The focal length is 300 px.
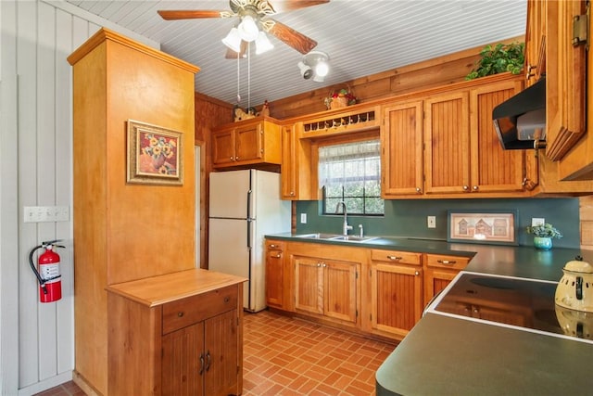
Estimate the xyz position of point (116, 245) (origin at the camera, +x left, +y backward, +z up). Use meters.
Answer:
(1.18, -1.94, -0.31)

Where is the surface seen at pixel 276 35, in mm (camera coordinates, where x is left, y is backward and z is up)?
(140, -2080, 1138)

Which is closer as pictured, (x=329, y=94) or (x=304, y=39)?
(x=304, y=39)

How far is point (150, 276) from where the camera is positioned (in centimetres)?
210

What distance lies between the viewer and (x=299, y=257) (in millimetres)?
3295

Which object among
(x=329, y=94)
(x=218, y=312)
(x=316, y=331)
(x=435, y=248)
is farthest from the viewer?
(x=329, y=94)

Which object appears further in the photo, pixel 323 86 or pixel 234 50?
pixel 323 86

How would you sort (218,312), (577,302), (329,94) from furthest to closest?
(329,94) → (218,312) → (577,302)

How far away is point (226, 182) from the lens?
3.77 metres

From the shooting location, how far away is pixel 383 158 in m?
3.03

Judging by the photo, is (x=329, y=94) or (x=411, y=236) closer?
(x=411, y=236)

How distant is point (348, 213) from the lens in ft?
12.0

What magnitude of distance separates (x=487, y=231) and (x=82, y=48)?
11.7 ft

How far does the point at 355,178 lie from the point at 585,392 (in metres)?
3.01

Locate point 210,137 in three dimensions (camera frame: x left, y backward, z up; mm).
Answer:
(1217, -4211, 856)

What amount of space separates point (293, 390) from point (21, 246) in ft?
6.99

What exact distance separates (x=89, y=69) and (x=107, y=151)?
0.66 meters

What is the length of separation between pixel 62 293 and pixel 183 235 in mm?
970

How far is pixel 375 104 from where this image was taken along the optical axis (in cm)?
310

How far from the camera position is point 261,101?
4.37 metres

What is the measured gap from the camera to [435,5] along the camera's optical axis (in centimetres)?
225

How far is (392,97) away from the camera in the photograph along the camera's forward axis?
2969mm

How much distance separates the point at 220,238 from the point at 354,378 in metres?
2.29
